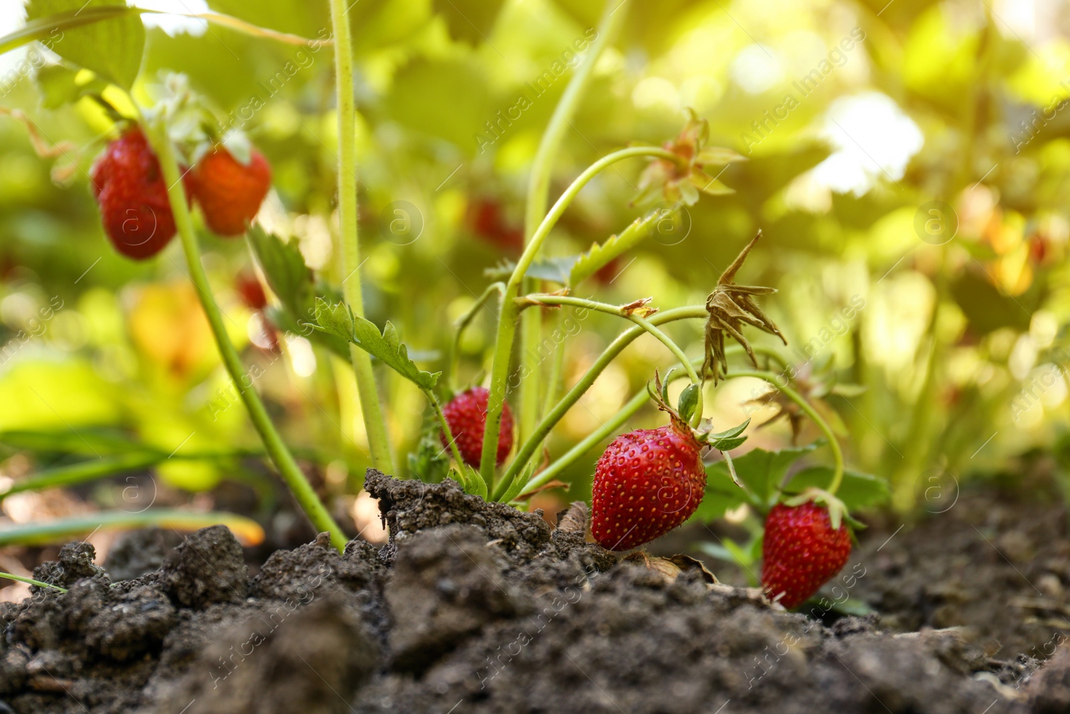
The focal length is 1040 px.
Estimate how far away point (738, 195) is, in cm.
39.0
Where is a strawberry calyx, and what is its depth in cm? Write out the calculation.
Pixel: (828, 503)
Edges: (798, 494), (865, 524)
Size in pixels = sqrt((865 - 798)^2 + (524 - 494)^2) = 73 px
Actual size: about 1.7 cm
Depth = focal length * actual size / size in pixels = 1040 * 1.7 / 73 = 24.2 cm
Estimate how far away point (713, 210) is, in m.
0.38
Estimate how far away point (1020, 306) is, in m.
0.36
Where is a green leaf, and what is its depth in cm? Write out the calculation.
Pixel: (372, 340)
Edges: (315, 303), (436, 382)
Size in pixels = sqrt((436 - 315)^2 + (382 - 303)^2) = 145 px
Actual size: about 3.0 cm
Depth = focal length * actual size / size in pixels = 1040 * 3.0 / 145 = 21.5 cm
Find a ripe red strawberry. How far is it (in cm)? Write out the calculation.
Pixel: (133, 197)
Edges: (120, 136), (144, 258)
Size in pixels = sqrt((144 - 120)^2 + (258 - 136)^2) = 124 px
Actual size: about 3.2 cm
Depth = focal length * actual size / size in pixels = 1040 * 3.2 / 124 = 26.8 cm
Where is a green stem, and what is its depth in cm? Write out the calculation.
Pixel: (229, 351)
Edges: (149, 133), (338, 547)
Size in pixels = sqrt((338 - 149)^2 + (547 - 133)^2) = 455 px
Actual size: about 11.1 cm
Depth = focal length * actual size / size in pixels = 1040 * 11.1 / 455 = 25.4 cm
